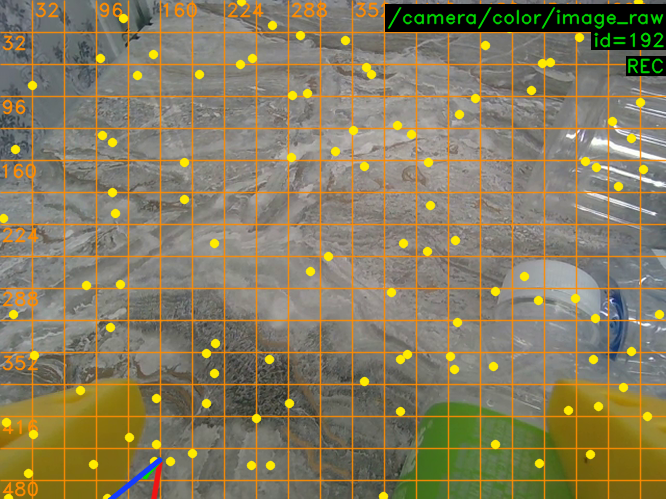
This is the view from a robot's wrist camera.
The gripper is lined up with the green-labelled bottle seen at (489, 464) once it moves 3.3 centimetres right and 1.0 centimetres down.
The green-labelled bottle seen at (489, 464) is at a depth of 9.0 centimetres.
